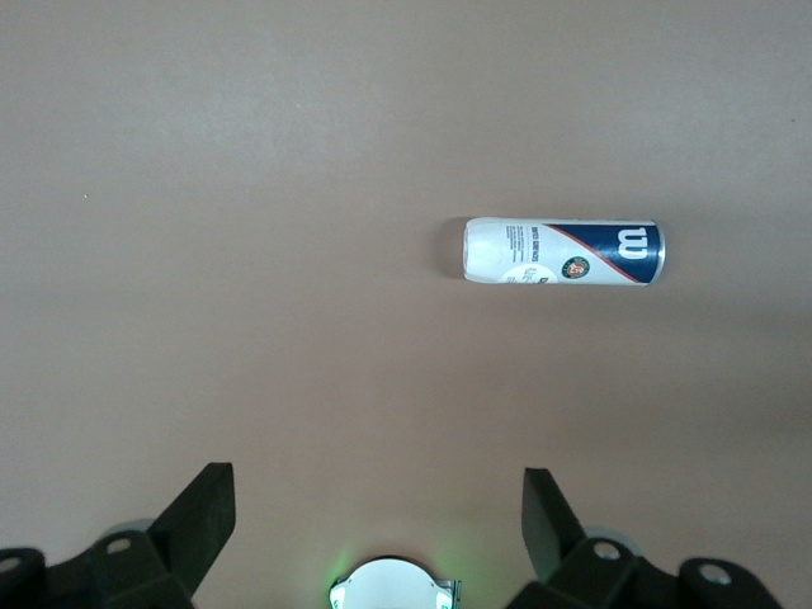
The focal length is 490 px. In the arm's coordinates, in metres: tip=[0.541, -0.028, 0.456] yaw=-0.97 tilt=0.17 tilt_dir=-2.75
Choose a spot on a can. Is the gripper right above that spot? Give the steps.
Can: pixel (505, 250)
Spot straight below the gripper: (414, 264)
Gap right in the image ≈ 0.101 m
Gap up in the image ≈ 0.025 m
Image right, in the arm's axes = (cos(yaw), sin(yaw)) = (cos(-0.97), sin(-0.97)) = (0.565, -0.825)
Image up, in the arm's axes = (-sin(yaw), cos(yaw)) = (0.825, 0.565)
Move = gap right × image right + gap up × image up = 0.101 × (0.565, -0.825) + 0.025 × (0.825, 0.565) = (0.078, -0.069) m
New position = tip + move = (0.541, -0.028) + (0.078, -0.069) = (0.619, -0.097) m
Distance to move = √(0.078² + (-0.069)²) = 0.104 m
Lined up (within 0.02 m)? 0.104 ≥ 0.02, so no
